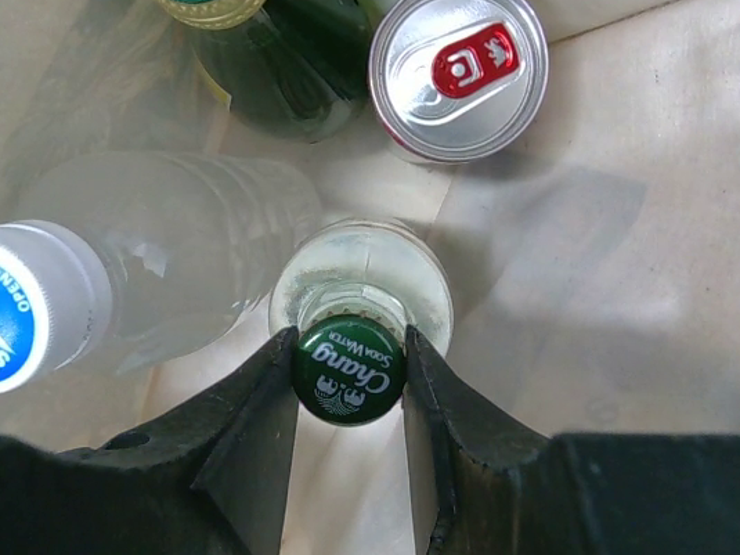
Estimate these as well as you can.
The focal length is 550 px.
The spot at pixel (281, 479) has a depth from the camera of 12.5 centimetres.
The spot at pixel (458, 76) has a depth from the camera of 15.7 centimetres.
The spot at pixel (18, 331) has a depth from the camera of 9.7 centimetres.
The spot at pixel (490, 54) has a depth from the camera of 15.5 centimetres.
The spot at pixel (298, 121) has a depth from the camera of 20.4 centimetres.
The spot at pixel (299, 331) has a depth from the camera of 14.7 centimetres.
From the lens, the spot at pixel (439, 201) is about 29.5 centimetres away.
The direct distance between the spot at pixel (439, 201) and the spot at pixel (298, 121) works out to 11.3 centimetres.
